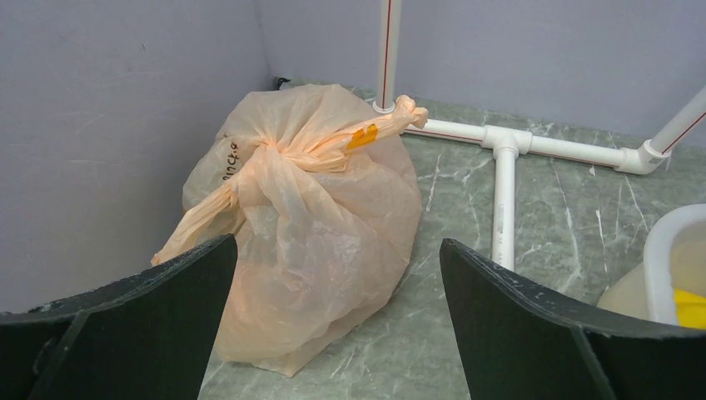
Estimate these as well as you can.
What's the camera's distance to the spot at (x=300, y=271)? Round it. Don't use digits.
Thirty-one centimetres.

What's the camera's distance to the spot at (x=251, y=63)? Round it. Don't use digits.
Fifty-eight centimetres.

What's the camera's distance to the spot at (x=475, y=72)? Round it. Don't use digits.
Fifty-five centimetres.

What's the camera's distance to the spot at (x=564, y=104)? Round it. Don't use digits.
Fifty-five centimetres.

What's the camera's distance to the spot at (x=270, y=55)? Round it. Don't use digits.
Sixty-two centimetres.

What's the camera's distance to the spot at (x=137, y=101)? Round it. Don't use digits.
Thirty-seven centimetres.

